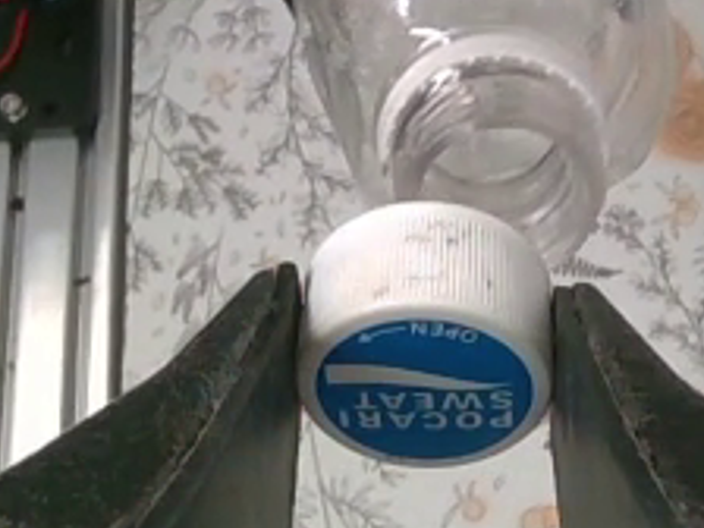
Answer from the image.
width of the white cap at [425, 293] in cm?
2.6 cm
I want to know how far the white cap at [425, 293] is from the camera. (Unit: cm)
13.1 cm
